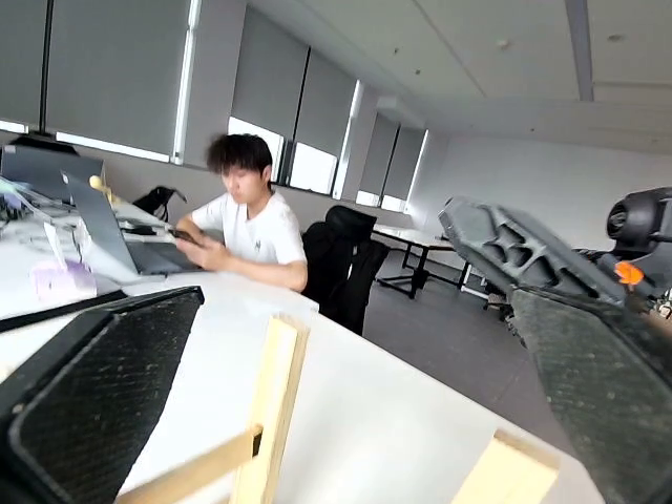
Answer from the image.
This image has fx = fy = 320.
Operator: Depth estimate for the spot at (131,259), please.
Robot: 0.768 metres
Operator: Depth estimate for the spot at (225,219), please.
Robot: 1.164 metres
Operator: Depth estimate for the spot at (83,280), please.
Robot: 0.632 metres
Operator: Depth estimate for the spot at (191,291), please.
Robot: 0.094 metres
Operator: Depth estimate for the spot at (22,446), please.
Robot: 0.043 metres
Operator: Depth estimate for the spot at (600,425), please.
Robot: 0.064 metres
